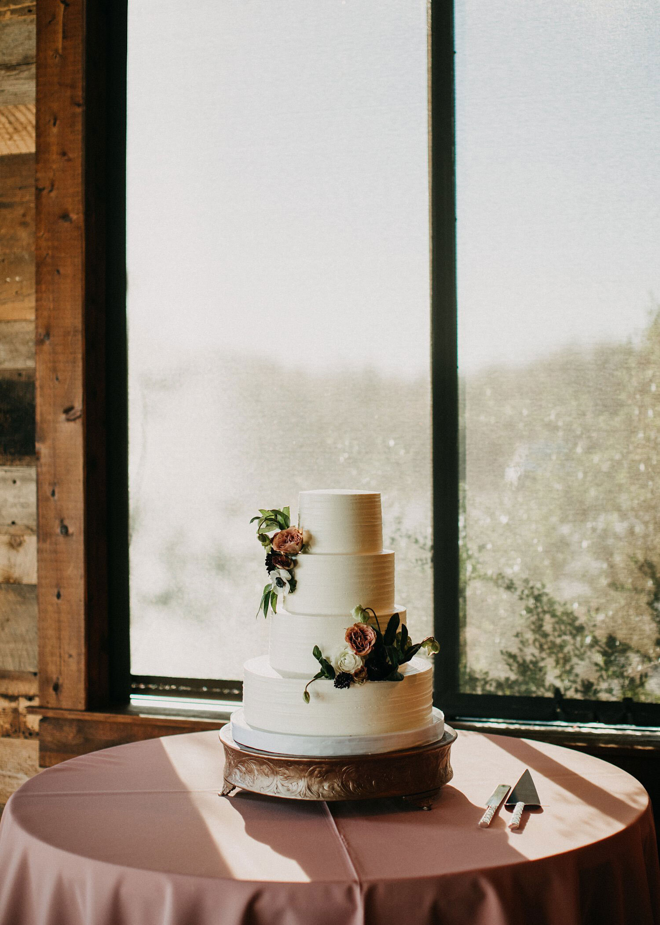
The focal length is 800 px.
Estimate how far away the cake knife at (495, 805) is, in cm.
136.5
